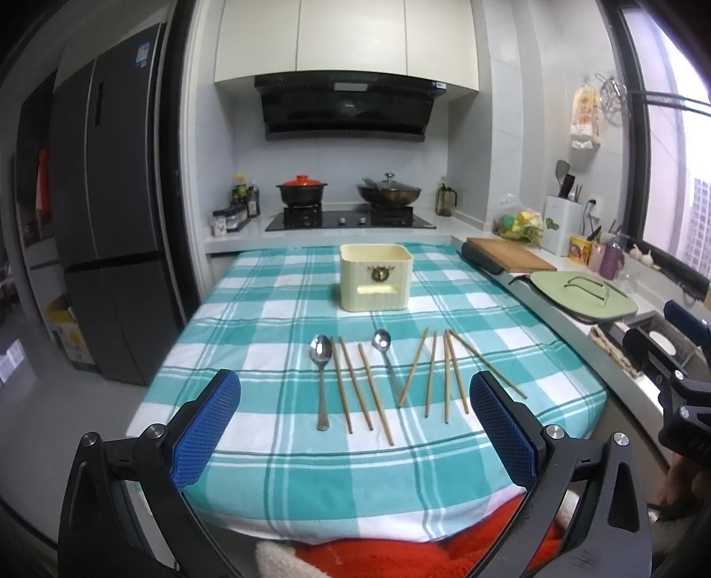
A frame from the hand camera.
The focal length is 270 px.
- camera-to-point (238, 283) distance (centimetres): 77.0
- measured distance point (143, 340) to point (509, 96) (centimetres): 215.5
- point (464, 328) distance from lens (centimetres): 57.2
- viewer distance to point (509, 96) (centimetres): 89.1
- camera depth of point (143, 340) (centimetres): 107.3
- closer to viewer point (295, 220) vs point (502, 492): point (502, 492)
- camera depth of point (229, 302) (centimetres): 66.1
- spatial distance point (229, 302) to point (295, 220) (centimetres): 66.4
